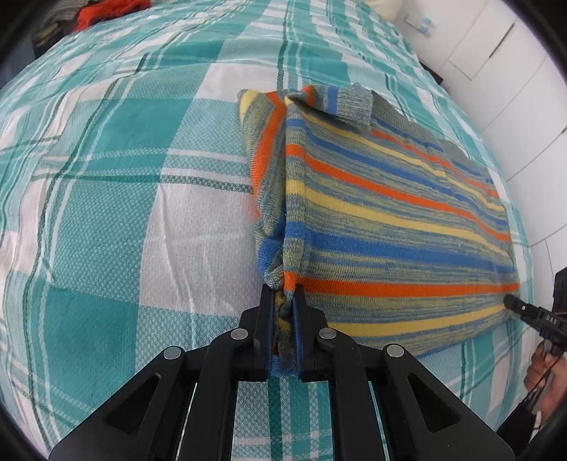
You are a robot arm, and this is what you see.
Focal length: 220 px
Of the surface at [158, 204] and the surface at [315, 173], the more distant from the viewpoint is the surface at [315, 173].
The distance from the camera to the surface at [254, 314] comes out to 90 millimeters.
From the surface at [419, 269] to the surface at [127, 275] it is 189 millimeters.
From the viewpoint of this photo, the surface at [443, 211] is 168 millimeters away.
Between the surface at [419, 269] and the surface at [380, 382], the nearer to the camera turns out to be the surface at [380, 382].
